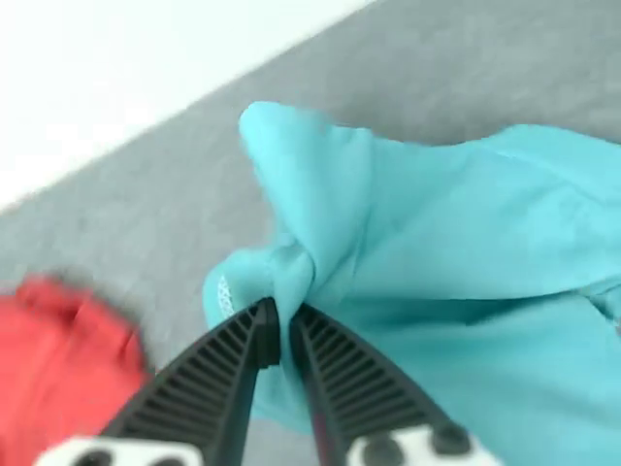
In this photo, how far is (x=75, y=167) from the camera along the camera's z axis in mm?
359

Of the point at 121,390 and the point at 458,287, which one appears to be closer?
the point at 458,287

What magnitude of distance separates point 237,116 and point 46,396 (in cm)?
23.7

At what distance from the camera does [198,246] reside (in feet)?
1.061

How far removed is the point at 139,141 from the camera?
0.357m

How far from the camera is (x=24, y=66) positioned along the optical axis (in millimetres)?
274

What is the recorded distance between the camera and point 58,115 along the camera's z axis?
0.312 metres

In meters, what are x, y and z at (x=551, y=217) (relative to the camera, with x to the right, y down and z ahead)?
(0.121, -0.008, 0.218)

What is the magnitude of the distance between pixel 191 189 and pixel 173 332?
0.351ft

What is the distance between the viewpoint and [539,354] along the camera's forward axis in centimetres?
20.3

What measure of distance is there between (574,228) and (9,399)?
0.353 metres

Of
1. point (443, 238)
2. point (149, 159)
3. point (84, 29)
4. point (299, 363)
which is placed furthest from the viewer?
point (149, 159)

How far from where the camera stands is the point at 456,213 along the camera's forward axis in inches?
8.76

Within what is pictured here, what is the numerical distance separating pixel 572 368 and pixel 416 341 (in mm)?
72

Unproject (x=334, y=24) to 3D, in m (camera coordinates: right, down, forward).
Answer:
(0.021, -0.169, 0.354)

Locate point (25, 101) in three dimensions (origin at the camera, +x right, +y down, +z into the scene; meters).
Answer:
(-0.189, -0.088, 0.292)

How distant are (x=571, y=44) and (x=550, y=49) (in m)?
0.015

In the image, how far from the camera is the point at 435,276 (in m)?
0.210

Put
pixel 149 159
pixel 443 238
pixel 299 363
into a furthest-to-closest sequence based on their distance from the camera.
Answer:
pixel 149 159 > pixel 443 238 > pixel 299 363

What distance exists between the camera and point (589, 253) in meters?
0.210

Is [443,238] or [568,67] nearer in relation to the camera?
[443,238]

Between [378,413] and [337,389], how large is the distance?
11mm

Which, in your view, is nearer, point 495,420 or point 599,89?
point 495,420
